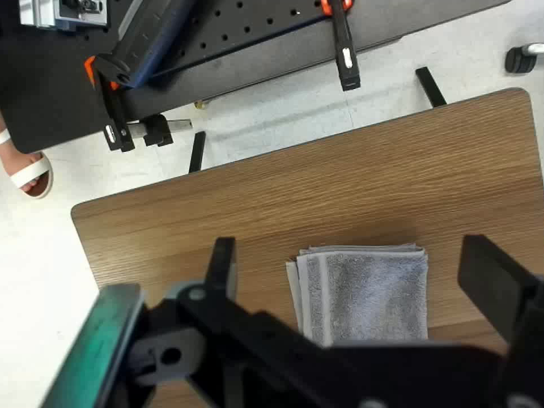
Find any table and give the pixel.
(371, 176)
What's the z-distance of the spot at (54, 355) from the camera (centimetres)? Number only.
161.0
